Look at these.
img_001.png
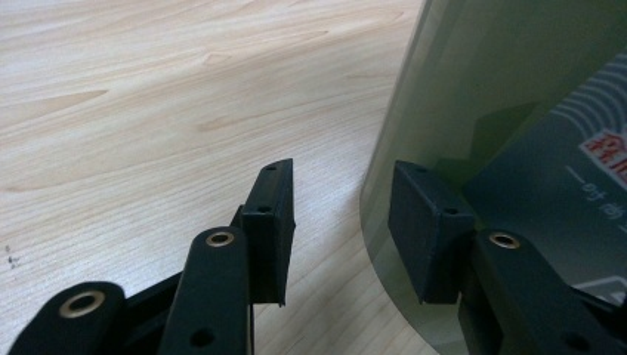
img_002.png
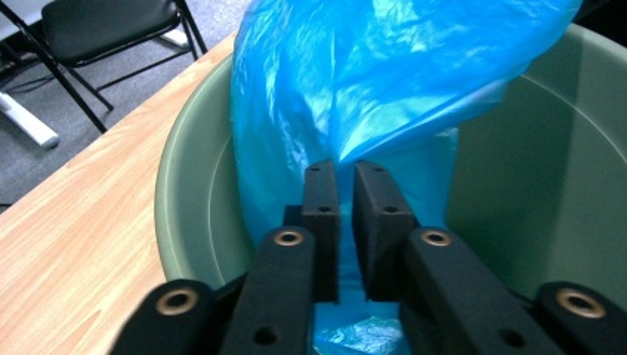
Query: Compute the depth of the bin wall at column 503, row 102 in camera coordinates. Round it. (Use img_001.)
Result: 8 cm.
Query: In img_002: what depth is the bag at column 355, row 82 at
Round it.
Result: 12 cm.
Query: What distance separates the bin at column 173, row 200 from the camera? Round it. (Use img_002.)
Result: 12 cm.
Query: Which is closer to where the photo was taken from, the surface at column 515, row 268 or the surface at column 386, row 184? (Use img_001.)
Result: The surface at column 515, row 268.
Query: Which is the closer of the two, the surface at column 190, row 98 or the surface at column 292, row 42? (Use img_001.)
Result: The surface at column 190, row 98.
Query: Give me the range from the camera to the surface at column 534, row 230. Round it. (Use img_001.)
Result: 8 cm.
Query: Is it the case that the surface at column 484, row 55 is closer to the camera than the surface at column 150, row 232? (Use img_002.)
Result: Yep.
